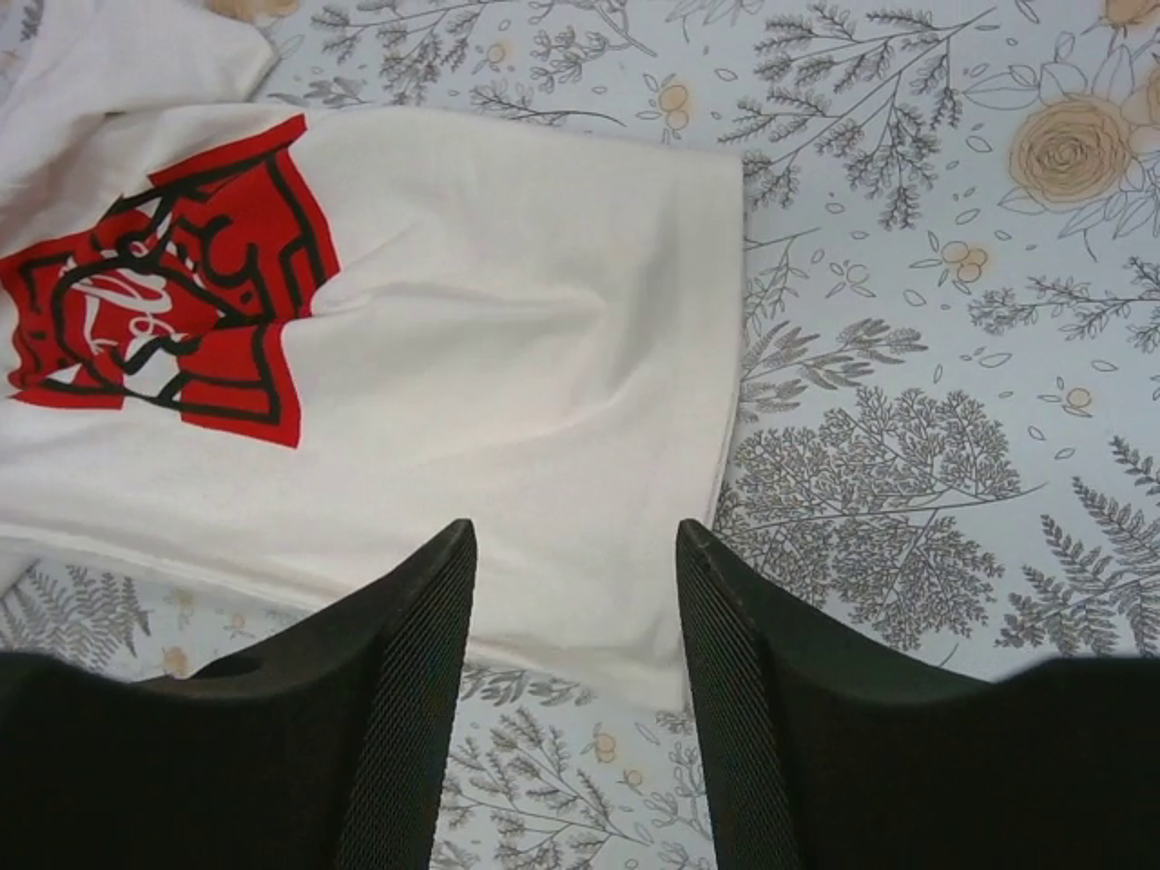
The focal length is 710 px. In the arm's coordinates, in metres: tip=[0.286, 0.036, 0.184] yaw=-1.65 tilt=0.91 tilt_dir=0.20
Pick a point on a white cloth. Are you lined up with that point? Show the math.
White cloth: pixel (504, 299)
Spot straight below the gripper: (714, 484)
Gap right in the image ≈ -0.101 m
Gap up in the image ≈ 0.086 m
Image right, in the arm's axes = (cos(yaw), sin(yaw)) = (cos(-1.65), sin(-1.65)) = (-0.079, -0.997)
Image up, in the arm's axes = (-sin(yaw), cos(yaw)) = (0.997, -0.079)
Move = gap right × image right + gap up × image up = -0.101 × (-0.079, -0.997) + 0.086 × (0.997, -0.079) = (0.094, 0.094) m
New position = tip + move = (0.286, 0.036) + (0.094, 0.094) = (0.380, 0.130) m
Distance to move = √(0.094² + 0.094²) = 0.133 m
Lined up (within 0.02 m)? 0.133 ≥ 0.02, so no
